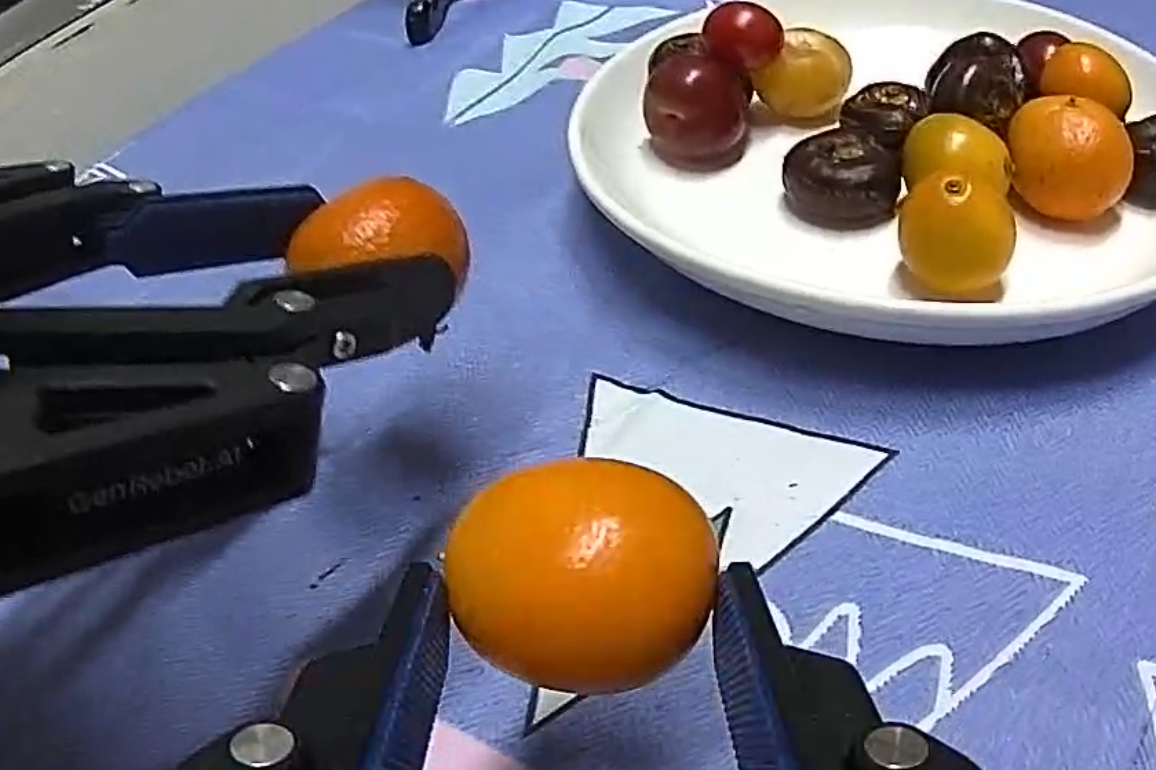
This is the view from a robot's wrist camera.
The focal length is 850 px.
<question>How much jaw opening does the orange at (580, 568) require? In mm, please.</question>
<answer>37</answer>
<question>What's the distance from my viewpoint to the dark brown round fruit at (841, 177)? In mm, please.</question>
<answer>264</answer>
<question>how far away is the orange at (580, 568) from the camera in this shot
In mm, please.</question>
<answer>108</answer>
